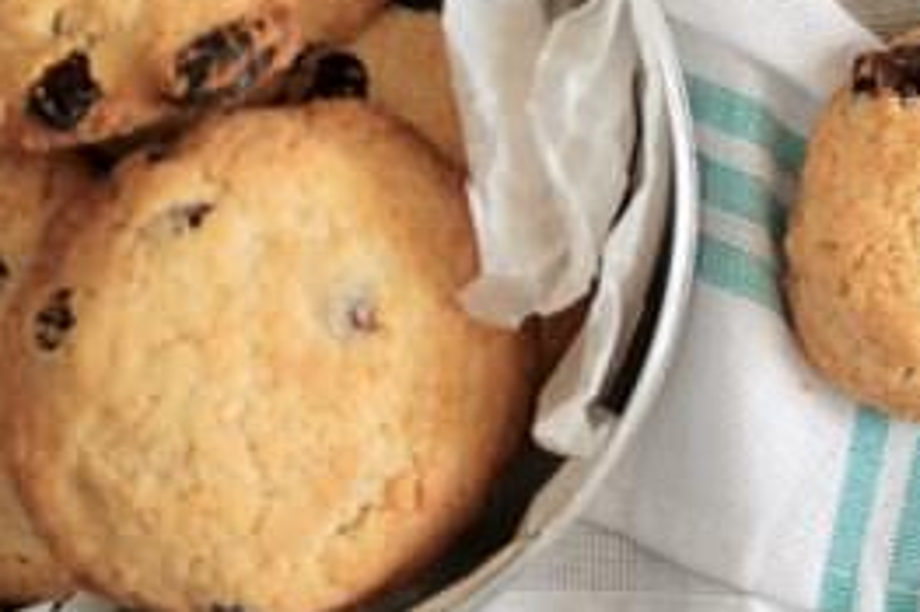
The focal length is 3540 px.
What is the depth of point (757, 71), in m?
0.641
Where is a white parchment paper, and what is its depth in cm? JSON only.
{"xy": [501, 64], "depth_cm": 58.6}
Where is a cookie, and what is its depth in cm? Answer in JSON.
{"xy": [264, 375], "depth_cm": 56.1}
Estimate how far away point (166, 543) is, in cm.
56.2
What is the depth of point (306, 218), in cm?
56.7
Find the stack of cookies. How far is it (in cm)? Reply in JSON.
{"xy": [159, 215], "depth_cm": 56.6}
